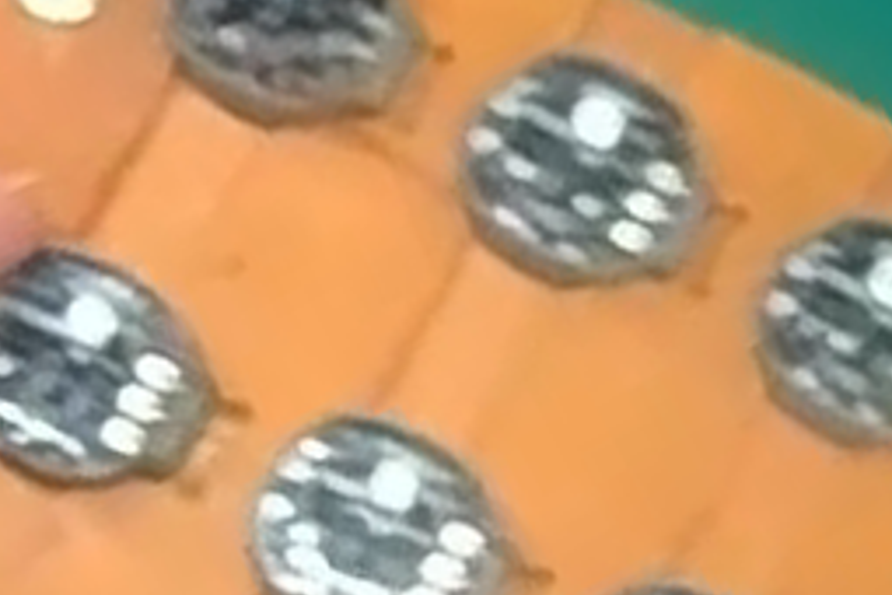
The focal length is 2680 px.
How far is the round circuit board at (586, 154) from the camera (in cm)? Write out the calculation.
Edges: (459, 175), (707, 177)
Actual size: about 2.9 cm
Size in pixels = sqrt((707 - 459)^2 + (177 - 175)^2) = 248 px
Depth = focal length * actual size / size in pixels = 2680 * 2.9 / 248 = 31.3 cm
